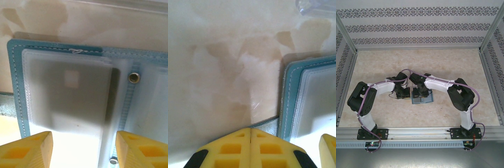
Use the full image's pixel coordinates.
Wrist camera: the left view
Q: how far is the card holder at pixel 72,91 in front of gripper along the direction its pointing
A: Estimated 0.9 centimeters.
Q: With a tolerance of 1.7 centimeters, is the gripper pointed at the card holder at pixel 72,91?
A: No.
